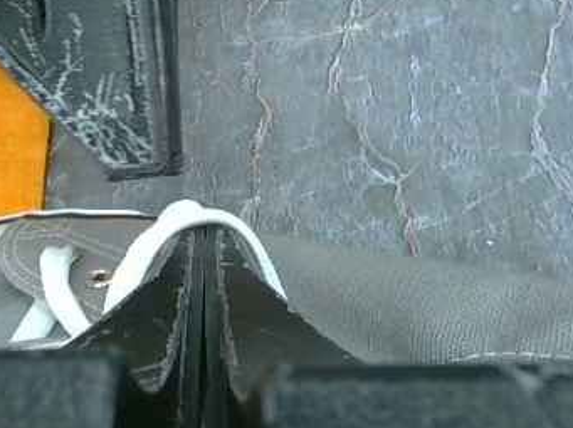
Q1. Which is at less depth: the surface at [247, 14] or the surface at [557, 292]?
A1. the surface at [557, 292]

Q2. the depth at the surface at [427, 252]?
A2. 21 cm

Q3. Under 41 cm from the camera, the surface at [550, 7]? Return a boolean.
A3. true

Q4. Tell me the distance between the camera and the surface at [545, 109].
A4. 22 cm

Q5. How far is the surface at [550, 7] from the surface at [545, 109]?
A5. 4 cm

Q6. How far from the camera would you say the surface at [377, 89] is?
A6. 24 cm

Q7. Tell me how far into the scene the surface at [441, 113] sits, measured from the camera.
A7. 23 cm

